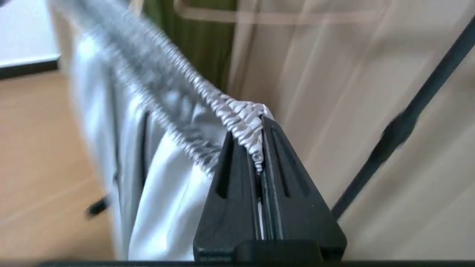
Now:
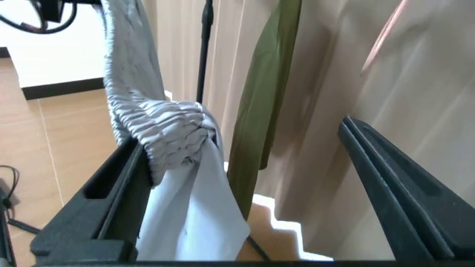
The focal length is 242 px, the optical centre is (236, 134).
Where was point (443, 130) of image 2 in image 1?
[346, 98]
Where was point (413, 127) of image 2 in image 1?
[323, 98]
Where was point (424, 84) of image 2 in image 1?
[329, 60]
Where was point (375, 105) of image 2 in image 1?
[293, 81]
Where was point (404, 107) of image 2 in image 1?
[315, 81]
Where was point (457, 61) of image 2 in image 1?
[351, 38]
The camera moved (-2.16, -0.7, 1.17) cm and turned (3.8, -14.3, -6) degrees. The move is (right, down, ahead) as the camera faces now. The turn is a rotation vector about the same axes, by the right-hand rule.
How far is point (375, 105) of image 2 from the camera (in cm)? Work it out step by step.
Match in image 1: (293, 81)
Lens distortion: small
Corrected for the turn = (293, 81) rotated by (-3.8, 14.3, 6) degrees = (366, 103)
Shift in x = 366 - 375 = -9 px, too small to triangulate
Depth by eye: about 65.8 cm
